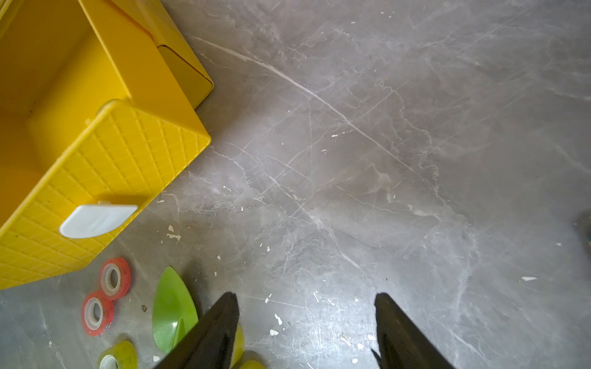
Forward distance along the gripper's axis, fingertips to the red tape roll @ 115,265? Measure in inches. Tell me briefly.
Answer: About 5.7 inches.
Is the red tape roll @ 115,265 leftwards compared to the claw? Return a boolean.
Answer: True
